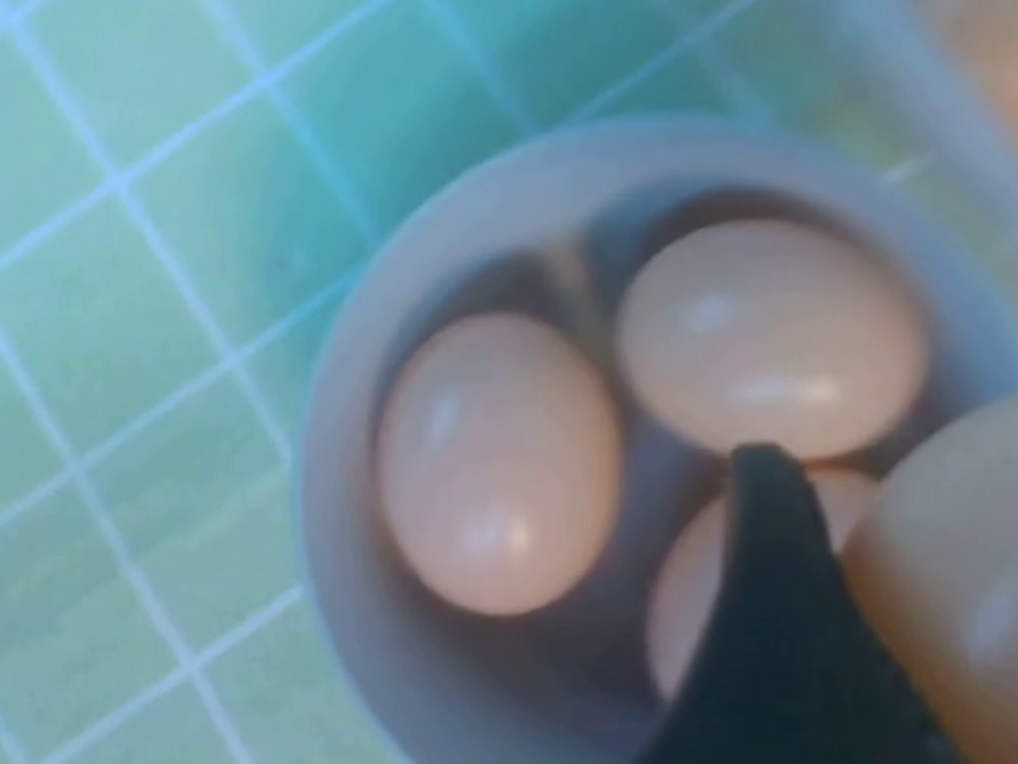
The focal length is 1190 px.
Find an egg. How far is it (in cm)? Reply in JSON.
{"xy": [497, 434], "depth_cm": 20.0}
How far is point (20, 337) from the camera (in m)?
0.26
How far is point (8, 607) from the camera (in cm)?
25.2
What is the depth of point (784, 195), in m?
0.21
